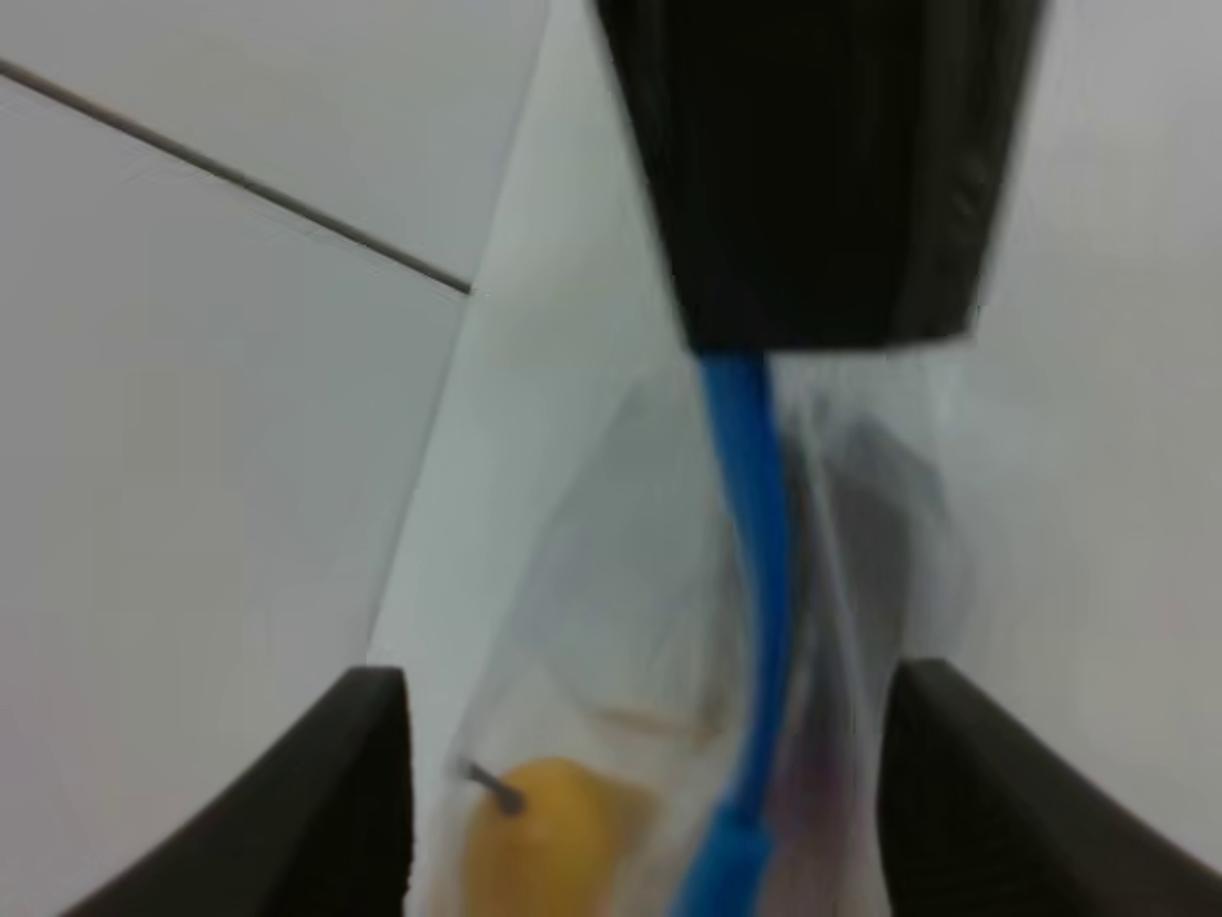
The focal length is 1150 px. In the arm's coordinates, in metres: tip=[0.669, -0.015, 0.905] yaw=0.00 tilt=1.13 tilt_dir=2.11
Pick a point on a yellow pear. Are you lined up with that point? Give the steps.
Yellow pear: at (545, 831)
Where the gripper would land, going straight down: right of the picture
Offset right in the picture ≈ -0.133 m
Offset up in the picture ≈ 0.021 m
Picture right, in the arm's axes = (cos(yaw), sin(yaw)) = (cos(0.00), sin(0.00)) = (1.000, 0.000)
Picture up, in the arm's axes = (-sin(yaw), cos(yaw)) = (0.000, 1.000)
Move = offset right × picture right + offset up × picture up = -0.133 × (1.000, 0.000) + 0.021 × (0.000, 1.000) = (-0.133, 0.021) m
Target = tip + move = (0.669, -0.015) + (-0.133, 0.021) = (0.536, 0.006) m
Distance to move = √((-0.133)² + 0.021²) = 0.135 m
Lined up (within 0.02 m)? 0.135 ≥ 0.02, so no
